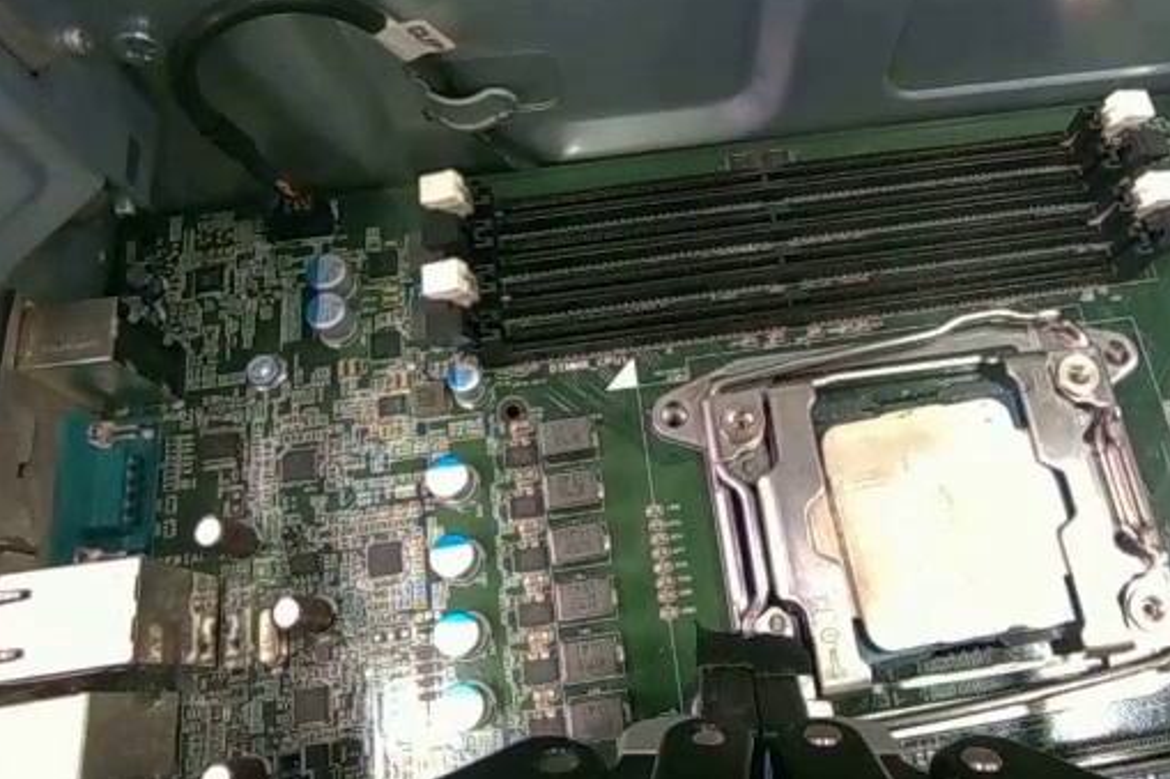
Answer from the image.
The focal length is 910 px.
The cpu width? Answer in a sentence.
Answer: The true width of the cpu is 0.046 metres.
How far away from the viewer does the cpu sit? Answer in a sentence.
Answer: The cpu lies at roughly 0.174 metres from the camera.
